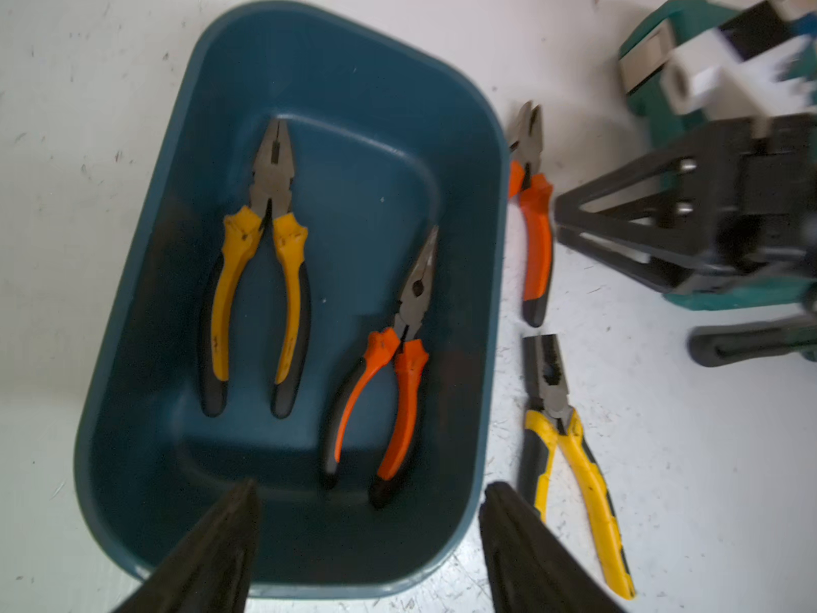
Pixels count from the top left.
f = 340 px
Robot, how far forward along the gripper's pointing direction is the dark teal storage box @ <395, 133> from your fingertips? 7.6 inches.
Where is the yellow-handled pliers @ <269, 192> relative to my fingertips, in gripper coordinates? Left: 2.3 inches; up: 2.0 inches; forward: 5.7 inches.
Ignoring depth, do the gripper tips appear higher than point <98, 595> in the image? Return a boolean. True.
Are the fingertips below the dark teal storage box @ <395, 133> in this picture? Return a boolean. True.
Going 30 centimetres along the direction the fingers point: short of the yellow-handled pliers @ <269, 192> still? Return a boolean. False
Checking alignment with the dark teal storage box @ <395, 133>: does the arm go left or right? Right.
